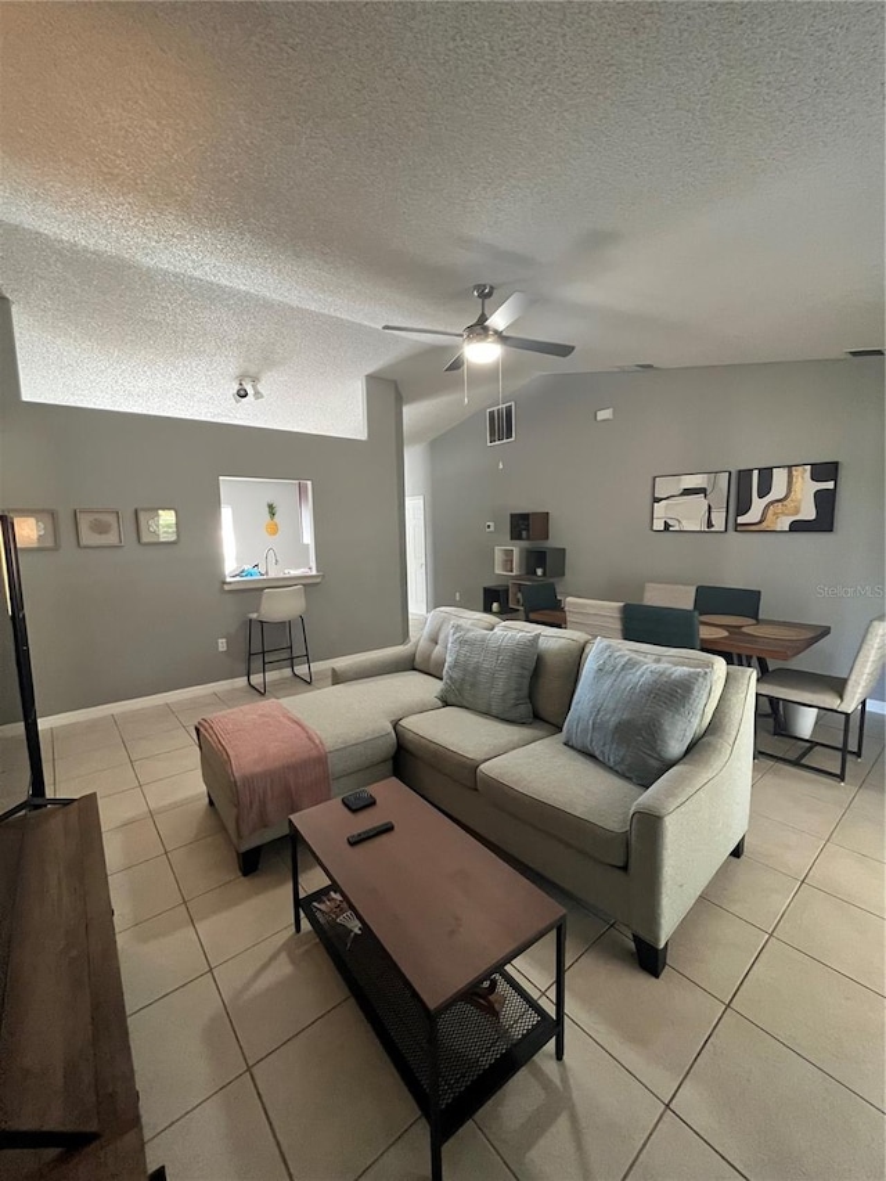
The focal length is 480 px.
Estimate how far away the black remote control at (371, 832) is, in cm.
156.2
